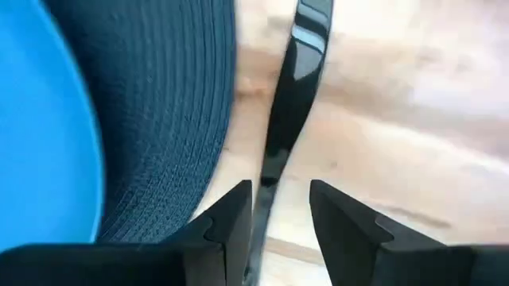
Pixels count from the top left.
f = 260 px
### Which side of the fingers is the shiny metal utensil seen at (293,94) on, and how far over (cm)?
0.9 cm right

### how far in front of the tool tip is the shiny metal utensil seen at (293,94), along the approach
(Unit: cm)
roughly 3.8 cm

### For alignment with the shiny metal utensil seen at (293,94), how much vertical motion in the tool frame does the gripper need (cm)?
3.3 cm up

